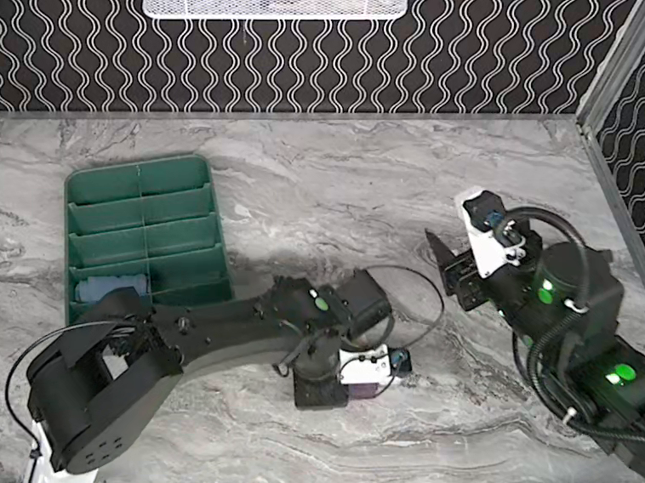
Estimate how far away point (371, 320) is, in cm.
73.6
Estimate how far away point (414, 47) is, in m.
1.15
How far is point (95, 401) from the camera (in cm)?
49.5
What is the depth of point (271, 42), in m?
1.15
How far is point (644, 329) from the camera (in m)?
0.95
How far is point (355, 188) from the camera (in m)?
1.13
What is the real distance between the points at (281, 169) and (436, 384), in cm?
45.0
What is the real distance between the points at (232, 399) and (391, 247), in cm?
36.2
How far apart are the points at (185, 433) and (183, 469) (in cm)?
4.6
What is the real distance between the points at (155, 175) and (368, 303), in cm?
46.2
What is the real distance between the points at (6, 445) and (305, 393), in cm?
41.0
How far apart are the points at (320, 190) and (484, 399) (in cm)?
42.5
